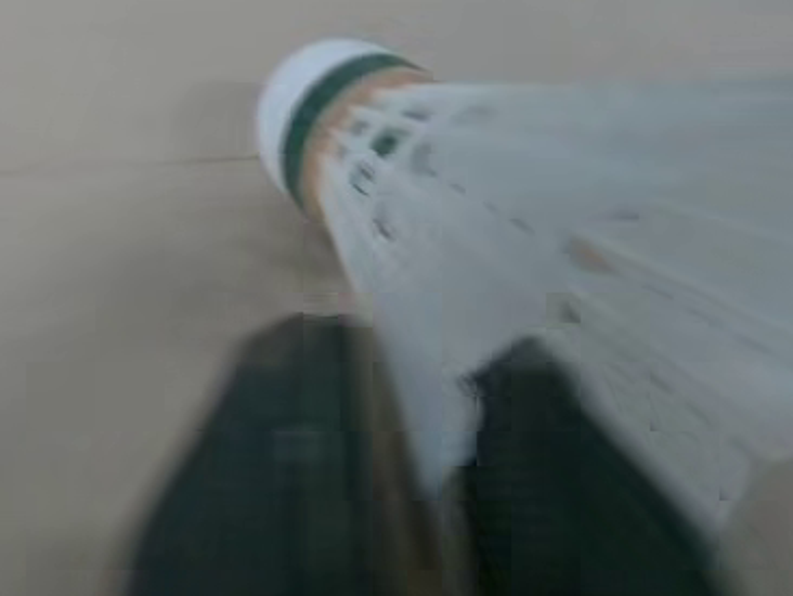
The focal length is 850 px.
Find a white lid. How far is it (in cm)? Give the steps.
Location: (315, 61)
Opposite edges: (260, 155), (348, 39)
Apparent size = sqrt((348 - 260)^2 + (155 - 39)^2) = 146 px
True size ≈ 2.0 cm
Distance from the camera = focal length * true size / apparent size = 850 * 2.0 / 146 = 11.6 cm
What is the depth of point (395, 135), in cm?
10.1
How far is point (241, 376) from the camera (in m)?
0.077
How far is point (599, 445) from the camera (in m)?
0.070
